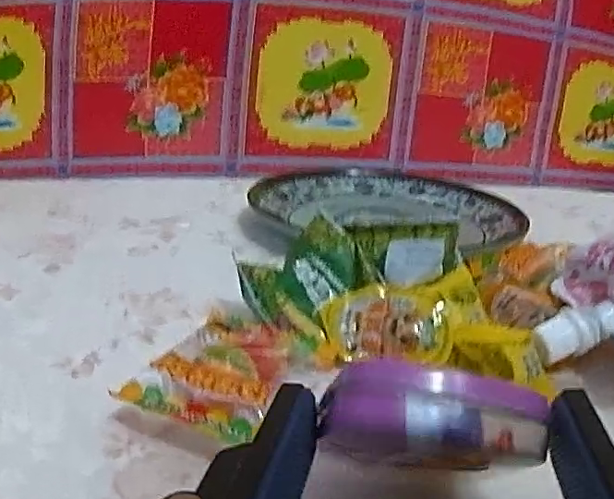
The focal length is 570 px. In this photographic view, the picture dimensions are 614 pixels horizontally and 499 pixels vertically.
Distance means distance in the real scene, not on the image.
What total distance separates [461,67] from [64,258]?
14.53 inches

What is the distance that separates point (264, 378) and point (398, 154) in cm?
36.8

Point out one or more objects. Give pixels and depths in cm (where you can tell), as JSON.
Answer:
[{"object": "patterned plate", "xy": [392, 210]}, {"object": "purple tin", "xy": [434, 419], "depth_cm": 10.3}]

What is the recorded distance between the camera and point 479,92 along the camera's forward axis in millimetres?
487

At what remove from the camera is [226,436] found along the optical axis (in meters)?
0.151

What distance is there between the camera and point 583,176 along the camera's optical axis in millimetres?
539

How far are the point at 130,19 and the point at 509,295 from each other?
363mm

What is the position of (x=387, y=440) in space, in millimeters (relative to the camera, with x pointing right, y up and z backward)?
(14, -36, -103)

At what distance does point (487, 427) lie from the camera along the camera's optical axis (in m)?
0.103

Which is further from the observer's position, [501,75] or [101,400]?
[501,75]

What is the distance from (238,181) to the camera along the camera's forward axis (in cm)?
44.7

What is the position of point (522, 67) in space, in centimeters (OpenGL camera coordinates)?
(19.7, 17.3, -48.4)

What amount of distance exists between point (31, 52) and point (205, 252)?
0.861 ft

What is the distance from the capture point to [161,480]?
0.147m

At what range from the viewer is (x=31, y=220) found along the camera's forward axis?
1.109ft

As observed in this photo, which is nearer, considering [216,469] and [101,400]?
[216,469]

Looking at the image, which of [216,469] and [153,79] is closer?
[216,469]

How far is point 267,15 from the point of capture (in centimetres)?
43.4
